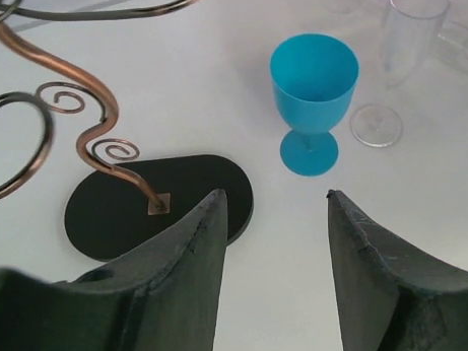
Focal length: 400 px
In the gripper's forward direction, the gap from the tips to the coppery stem at column 22, row 48 measures 111mm.
The lateral correction needed for the coppery stem at column 22, row 48 is to the left.
